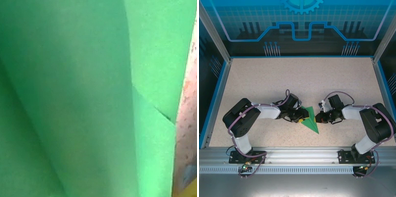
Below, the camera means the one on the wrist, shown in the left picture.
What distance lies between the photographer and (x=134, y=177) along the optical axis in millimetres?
107

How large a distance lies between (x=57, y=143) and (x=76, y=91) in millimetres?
14

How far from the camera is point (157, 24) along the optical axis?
0.335 feet

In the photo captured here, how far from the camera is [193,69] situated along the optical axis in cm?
12.8

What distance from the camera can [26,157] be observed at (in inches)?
3.27

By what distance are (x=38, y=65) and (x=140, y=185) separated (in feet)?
0.194

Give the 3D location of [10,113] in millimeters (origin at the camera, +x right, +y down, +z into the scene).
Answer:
(-18, 3, 76)

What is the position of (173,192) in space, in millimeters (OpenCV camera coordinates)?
(30, 37, 150)

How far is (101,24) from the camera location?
77 millimetres

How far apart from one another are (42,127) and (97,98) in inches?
0.53

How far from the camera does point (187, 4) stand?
110mm

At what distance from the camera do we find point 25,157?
0.083 meters

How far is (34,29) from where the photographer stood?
68 millimetres

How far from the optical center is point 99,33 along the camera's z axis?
0.077m

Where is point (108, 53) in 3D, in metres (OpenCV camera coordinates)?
(0.002, -0.009, 0.081)
